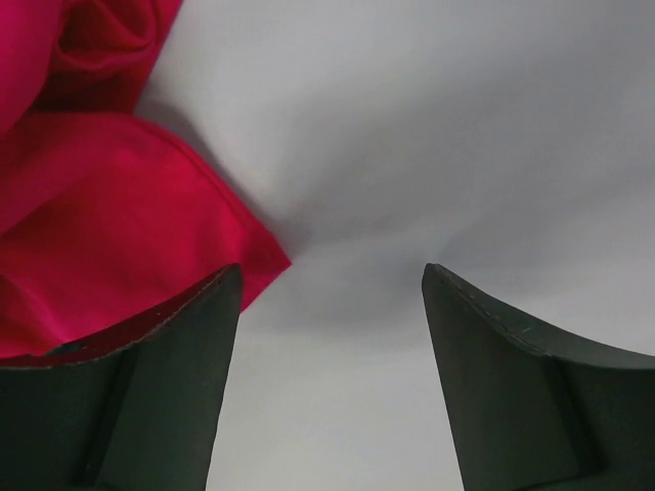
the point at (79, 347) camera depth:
79 mm
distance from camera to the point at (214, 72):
139 mm
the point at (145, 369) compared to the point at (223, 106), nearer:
the point at (145, 369)
